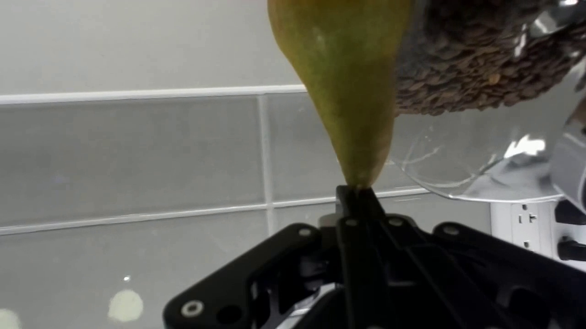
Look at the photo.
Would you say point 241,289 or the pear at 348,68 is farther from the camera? pear at 348,68
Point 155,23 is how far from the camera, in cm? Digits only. 27.4
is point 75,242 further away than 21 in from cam No.
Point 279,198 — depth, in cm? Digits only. 30.7
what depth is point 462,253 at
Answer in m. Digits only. 0.111
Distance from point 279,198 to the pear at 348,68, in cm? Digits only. 18.5
